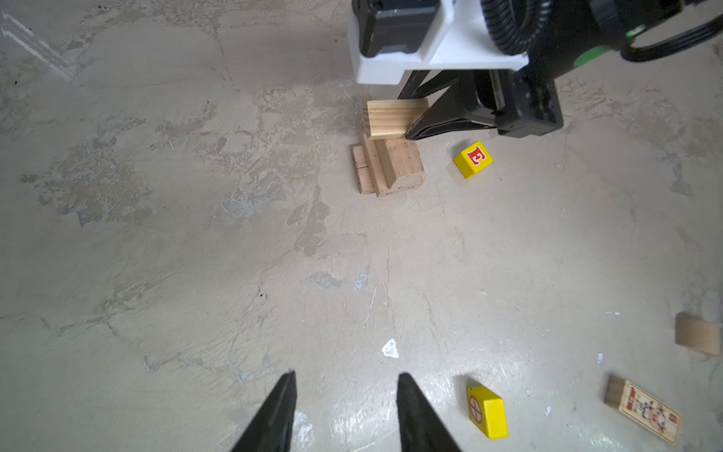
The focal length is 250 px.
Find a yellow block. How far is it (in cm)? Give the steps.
Pixel: (488, 416)
Edges: (470, 415), (504, 409)
Apparent size = √((504 − 470)² + (415 − 409)²) = 35 px
Actual size ≈ 3.2 cm
Distance from the camera = focal length × actual size / apparent size = 250 × 3.2 / 35 = 22.9 cm
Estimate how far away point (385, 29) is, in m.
0.110
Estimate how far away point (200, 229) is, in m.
0.273
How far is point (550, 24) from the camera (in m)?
0.129
